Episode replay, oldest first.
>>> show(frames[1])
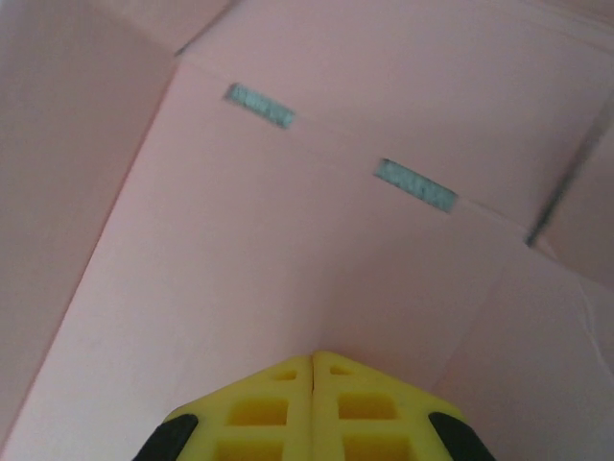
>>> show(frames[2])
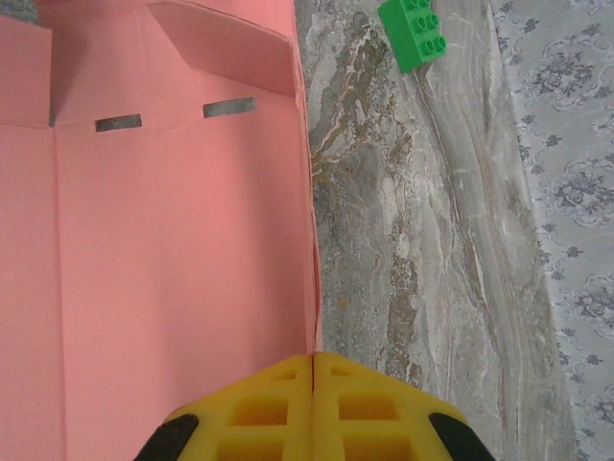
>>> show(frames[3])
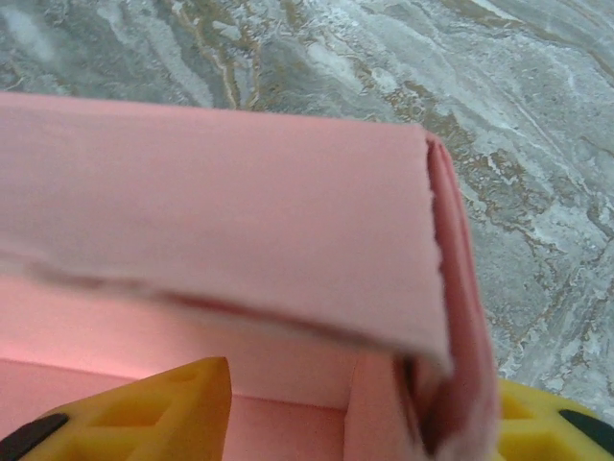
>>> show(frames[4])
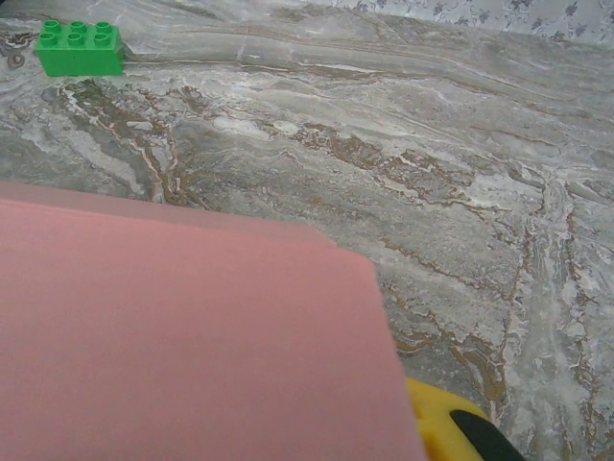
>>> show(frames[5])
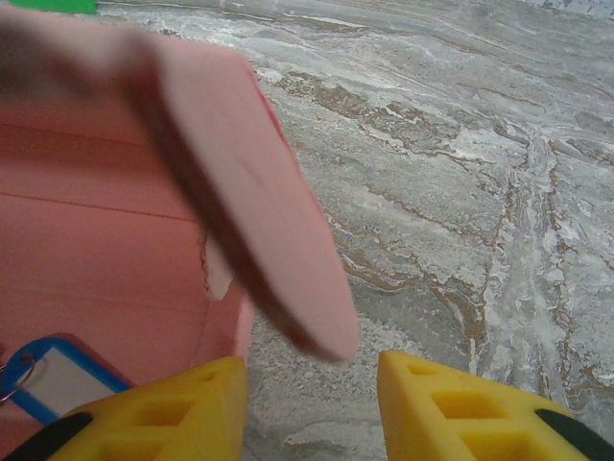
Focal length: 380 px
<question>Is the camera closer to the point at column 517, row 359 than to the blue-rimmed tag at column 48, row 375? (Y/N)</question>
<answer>N.</answer>
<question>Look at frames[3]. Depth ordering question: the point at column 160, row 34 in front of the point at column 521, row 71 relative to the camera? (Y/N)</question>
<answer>Y.</answer>
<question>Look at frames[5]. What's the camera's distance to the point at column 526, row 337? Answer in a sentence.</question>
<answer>Measured from the camera, the point at column 526, row 337 is 169 millimetres away.</answer>
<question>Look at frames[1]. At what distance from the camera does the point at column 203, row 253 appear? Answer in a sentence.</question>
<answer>The depth at the point at column 203, row 253 is 100 millimetres.</answer>
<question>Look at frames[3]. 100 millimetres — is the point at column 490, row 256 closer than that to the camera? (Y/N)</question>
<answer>N.</answer>
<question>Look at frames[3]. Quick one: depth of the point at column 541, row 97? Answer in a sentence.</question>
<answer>The depth at the point at column 541, row 97 is 243 millimetres.</answer>
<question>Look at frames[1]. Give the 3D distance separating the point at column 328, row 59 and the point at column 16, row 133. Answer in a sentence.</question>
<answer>The segment joining the point at column 328, row 59 and the point at column 16, row 133 has a length of 98 millimetres.</answer>
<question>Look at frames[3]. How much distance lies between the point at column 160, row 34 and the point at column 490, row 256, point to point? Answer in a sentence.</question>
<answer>The distance of the point at column 160, row 34 from the point at column 490, row 256 is about 222 millimetres.</answer>
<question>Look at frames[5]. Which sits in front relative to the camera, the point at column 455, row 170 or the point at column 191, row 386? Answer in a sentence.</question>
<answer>Depth-wise, of the point at column 455, row 170 and the point at column 191, row 386, the nearer is the point at column 191, row 386.</answer>
